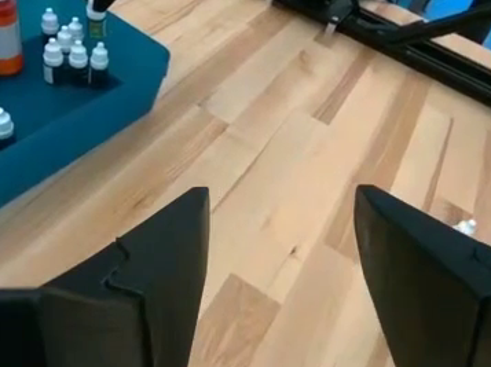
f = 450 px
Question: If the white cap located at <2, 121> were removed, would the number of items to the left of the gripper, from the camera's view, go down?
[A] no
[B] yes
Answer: [B]

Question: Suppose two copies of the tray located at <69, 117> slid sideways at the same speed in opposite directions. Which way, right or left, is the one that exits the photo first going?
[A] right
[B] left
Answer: [B]

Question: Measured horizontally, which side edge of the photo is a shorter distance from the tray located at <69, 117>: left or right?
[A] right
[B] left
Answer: [B]

